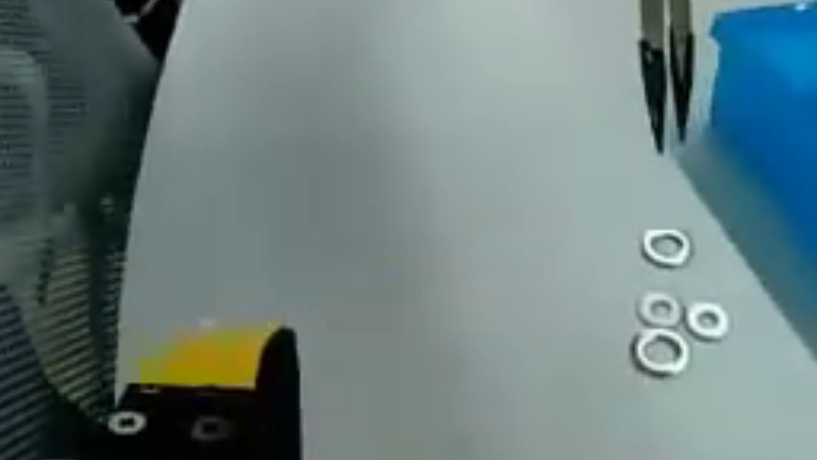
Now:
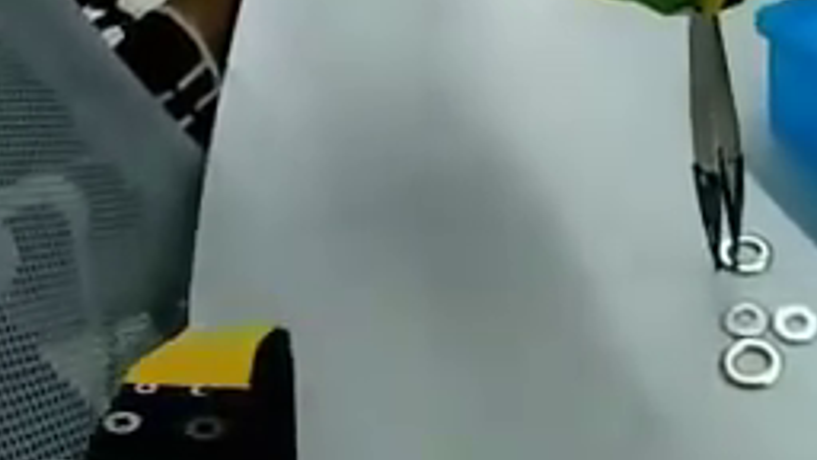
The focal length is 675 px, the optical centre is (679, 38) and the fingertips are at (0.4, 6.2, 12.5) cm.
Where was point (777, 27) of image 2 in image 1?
[730, 34]
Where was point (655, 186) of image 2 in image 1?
[589, 166]
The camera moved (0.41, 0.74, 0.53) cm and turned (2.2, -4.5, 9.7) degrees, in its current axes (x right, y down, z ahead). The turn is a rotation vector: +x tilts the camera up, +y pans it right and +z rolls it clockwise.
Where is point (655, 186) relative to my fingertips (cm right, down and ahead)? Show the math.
Match in image 1: (589, 166)
Lens distortion: small
With the camera's turn undone = (589, 166) rotated by (-2.2, 4.5, -9.7) degrees = (667, 201)
Shift in y = 201 - 186 = 15 px
Pixels from centre = 201 - 38 = 163 px
Depth = (focal length × move down - pixels from centre × move ahead) / shift = (675 × 0.74 - 163 × 0.53) / 15 = (499.5 - 86.39) / 15 = 413.11 / 15 = 27.5 cm
Right of the camera = (x - centre x) × depth / focal length = (655 - 679) × 27.5 / 675 = -1.0 cm
Down from the camera = (y - centre y) × depth / focal length = (186 - 38) × 27.5 / 675 = 6.0 cm
From the fingertips = (right, down, depth) - fingertips = (-1.0, 6.0, 27.5) - (0.4, 6.2, 12.5) = (-1.4, -0.2, 15.0) cm
Between the fingers? no
